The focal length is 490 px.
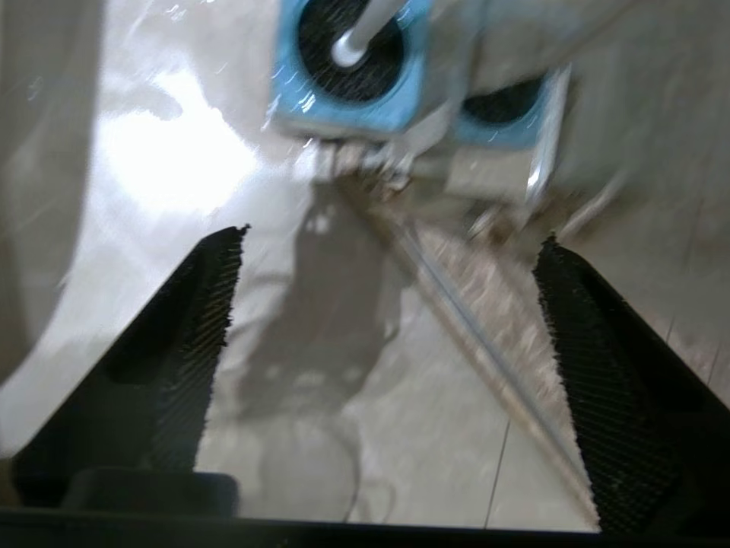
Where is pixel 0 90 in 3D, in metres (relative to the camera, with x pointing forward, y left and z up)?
(0.453, 0.353, 0.177)

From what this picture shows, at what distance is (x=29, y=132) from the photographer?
46.0 centimetres

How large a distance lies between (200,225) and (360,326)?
8.24 inches

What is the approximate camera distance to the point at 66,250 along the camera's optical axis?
1.556ft

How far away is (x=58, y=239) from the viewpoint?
1.547 ft

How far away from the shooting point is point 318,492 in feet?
1.886

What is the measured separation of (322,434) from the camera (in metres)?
0.570

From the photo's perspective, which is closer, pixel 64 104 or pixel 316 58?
pixel 316 58

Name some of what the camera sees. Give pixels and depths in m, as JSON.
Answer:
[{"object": "blue-and-grey holder", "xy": [348, 69], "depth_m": 0.349}]

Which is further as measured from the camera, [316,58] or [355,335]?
[355,335]

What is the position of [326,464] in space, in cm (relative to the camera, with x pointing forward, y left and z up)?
(57.2, 4.6, -22.4)

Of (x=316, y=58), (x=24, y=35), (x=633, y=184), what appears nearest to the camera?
(x=316, y=58)

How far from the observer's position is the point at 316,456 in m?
0.570

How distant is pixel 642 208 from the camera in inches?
23.13

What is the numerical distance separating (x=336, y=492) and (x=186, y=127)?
1.452 ft

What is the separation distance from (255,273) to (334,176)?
0.136m

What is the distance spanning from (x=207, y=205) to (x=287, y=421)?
10.17 inches

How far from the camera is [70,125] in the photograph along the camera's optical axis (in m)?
0.467
